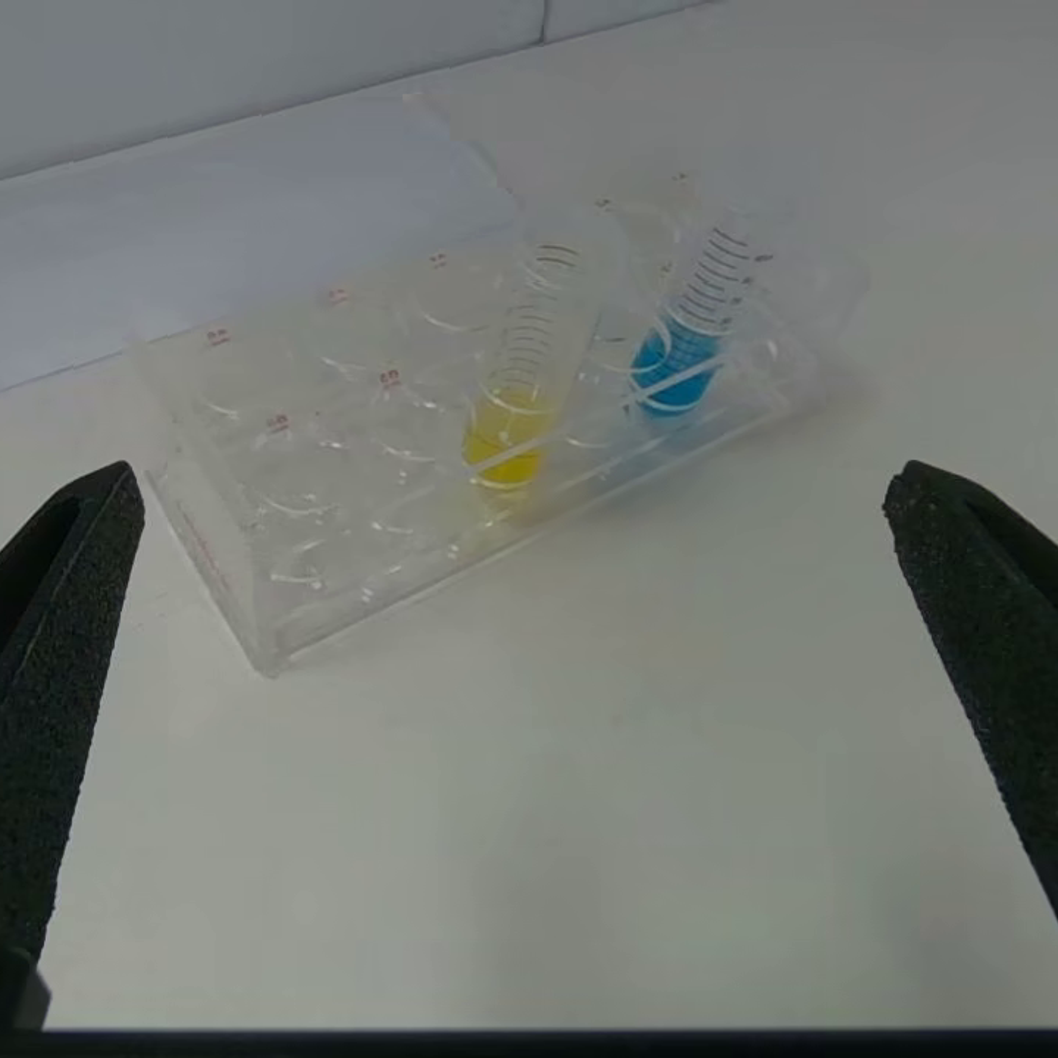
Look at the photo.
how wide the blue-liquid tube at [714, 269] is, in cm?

2.3 centimetres

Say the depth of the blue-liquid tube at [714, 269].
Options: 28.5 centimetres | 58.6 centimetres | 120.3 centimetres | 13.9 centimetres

28.5 centimetres

